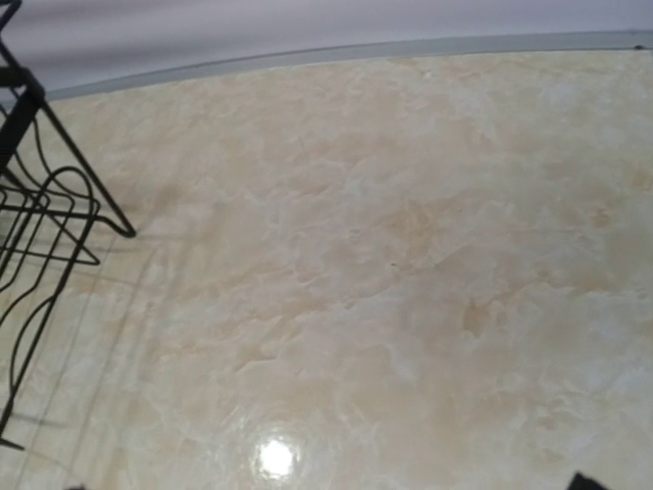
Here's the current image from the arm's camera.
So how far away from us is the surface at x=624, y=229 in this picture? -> 0.314 metres
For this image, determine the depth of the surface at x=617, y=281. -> 0.298 metres
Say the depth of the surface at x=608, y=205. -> 0.324 metres
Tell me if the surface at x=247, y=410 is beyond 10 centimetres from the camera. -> yes
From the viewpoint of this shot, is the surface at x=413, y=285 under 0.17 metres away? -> no
